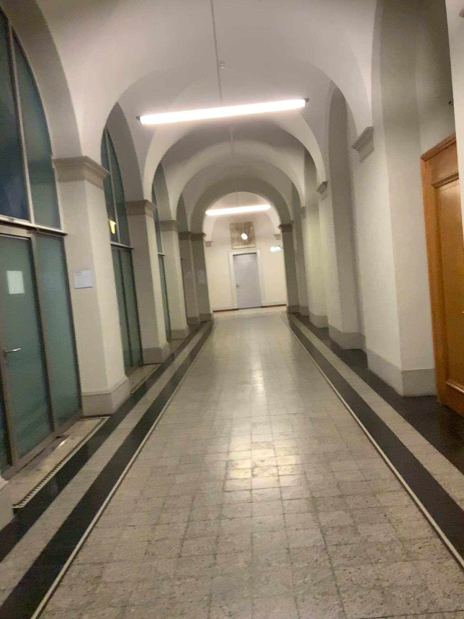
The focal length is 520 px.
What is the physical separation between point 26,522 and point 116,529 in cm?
68

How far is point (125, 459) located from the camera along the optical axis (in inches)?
173

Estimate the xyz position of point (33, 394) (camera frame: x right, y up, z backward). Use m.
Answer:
(-1.87, -0.86, -4.88)

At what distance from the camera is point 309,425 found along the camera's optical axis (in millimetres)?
4852

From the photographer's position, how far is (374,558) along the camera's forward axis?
8.61 feet

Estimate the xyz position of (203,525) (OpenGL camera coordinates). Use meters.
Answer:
(-0.17, -1.35, -3.14)

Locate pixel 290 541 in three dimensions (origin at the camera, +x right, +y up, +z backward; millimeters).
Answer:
(327, -1322, -2857)

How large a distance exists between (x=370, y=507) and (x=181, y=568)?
1208mm

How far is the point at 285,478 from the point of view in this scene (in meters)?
3.71

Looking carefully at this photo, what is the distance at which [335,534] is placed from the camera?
288 cm

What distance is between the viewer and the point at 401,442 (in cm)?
420

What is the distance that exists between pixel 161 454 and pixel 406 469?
199 cm

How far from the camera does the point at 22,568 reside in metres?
2.86

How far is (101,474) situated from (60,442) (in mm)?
952

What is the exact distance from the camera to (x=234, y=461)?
13.5 ft

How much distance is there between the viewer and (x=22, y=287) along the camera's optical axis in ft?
16.0
